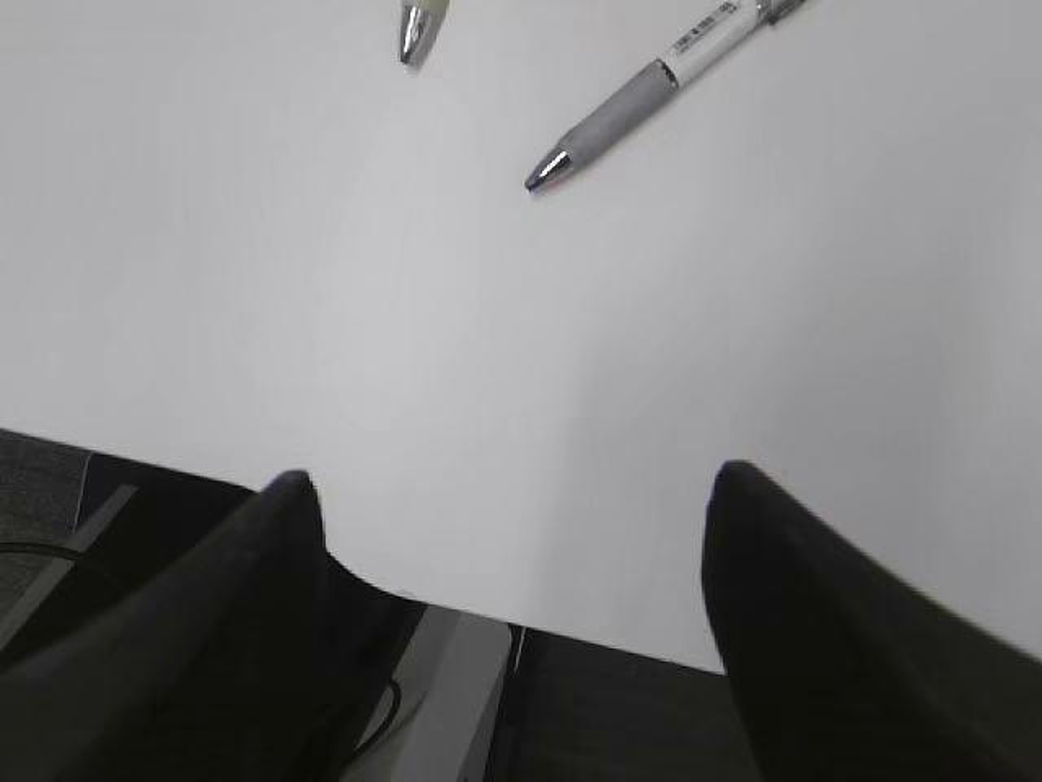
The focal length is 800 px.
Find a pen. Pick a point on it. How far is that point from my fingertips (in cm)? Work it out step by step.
Where the fingertips would meet: at (516, 528), depth: about 12.1 cm
Pen: at (630, 113), depth: about 23.8 cm
Forward = object depth - fingertip depth = 23.8 - 12.1 = 11.7 cm
Right of the fingertips: about 3.3 cm
Down from the fingertips: about -9.9 cm
Total distance = sqrt(forward^2 + right^2 + down^2) = sqrt(11.7^2 + 3.3^2 + (-9.9)^2) = 15.7 cm
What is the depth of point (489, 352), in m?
0.253
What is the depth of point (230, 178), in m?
0.255
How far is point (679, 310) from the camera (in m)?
0.248
